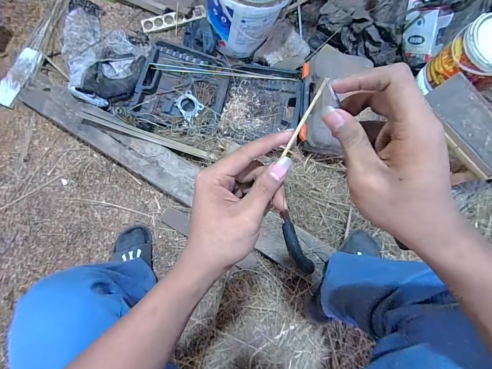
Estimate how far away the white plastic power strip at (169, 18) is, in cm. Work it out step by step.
Opposite edges: (141, 28), (205, 11)
Physical size ≈ 28.1 cm
Size in pixels = √((205 − 141)² + (28 − 11)²) = 66 px
Focal length ≈ 260 px
Depth = focal length × physical size / size in pixels = 260 × 28.1 / 66 = 110.7 cm
